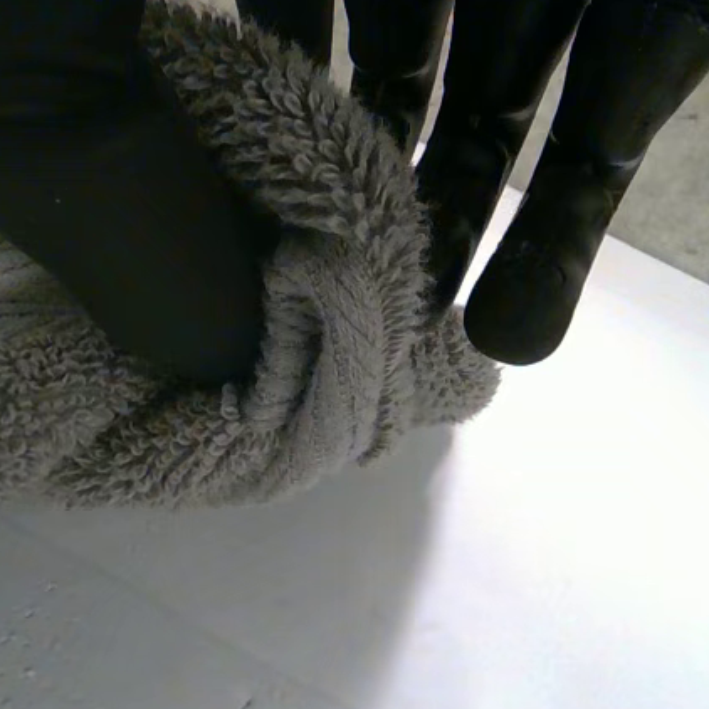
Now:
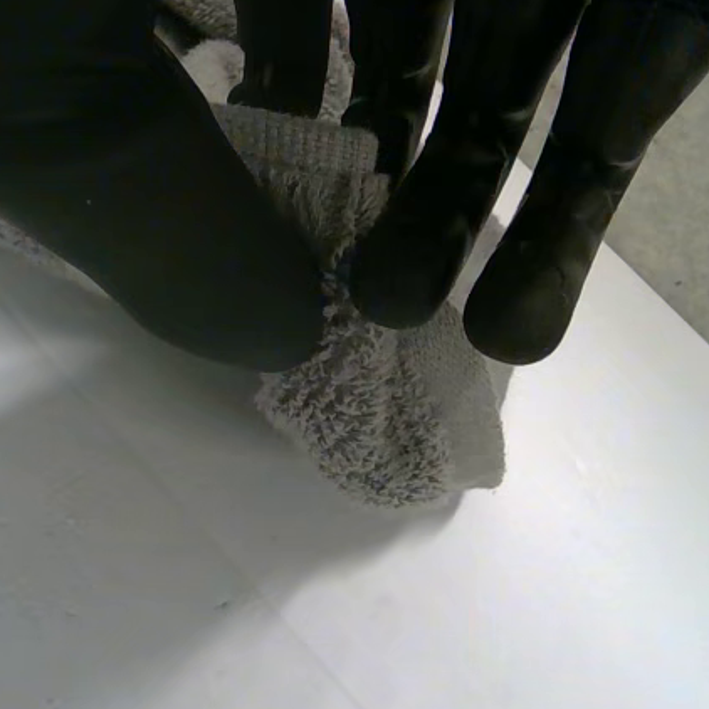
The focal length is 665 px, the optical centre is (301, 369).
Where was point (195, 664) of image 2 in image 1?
out of view
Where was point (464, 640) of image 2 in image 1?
[528, 638]
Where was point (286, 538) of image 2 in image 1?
[295, 597]
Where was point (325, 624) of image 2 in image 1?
[371, 681]
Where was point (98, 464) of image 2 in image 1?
[46, 592]
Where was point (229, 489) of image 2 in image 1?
[212, 565]
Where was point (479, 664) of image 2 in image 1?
[553, 658]
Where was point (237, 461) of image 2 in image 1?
[211, 529]
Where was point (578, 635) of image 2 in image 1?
[640, 585]
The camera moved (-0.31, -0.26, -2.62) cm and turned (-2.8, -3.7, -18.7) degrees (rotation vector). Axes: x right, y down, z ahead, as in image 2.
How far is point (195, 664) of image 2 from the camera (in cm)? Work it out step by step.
In image 1: out of view, so can't triangulate
Estimated depth ~ 15.2 cm
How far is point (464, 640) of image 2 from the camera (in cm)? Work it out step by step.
In image 1: (528, 638)
Lens distortion: small
Without the rotation = (528, 638) rotated by (2.8, 3.7, 18.7) degrees = (477, 671)
Disparity in y = 671 - 640 = 31 px
Pixels from centre = 671 - 369 = 302 px
Depth = (focal length * move down - pixels from centre * move ahead) / disparity = (665 * (-0.26) - 302 * (-2.62)) / 31 = (-172.9 - (-791.24)) / 31 = 618.34 / 31 = 19.9 cm
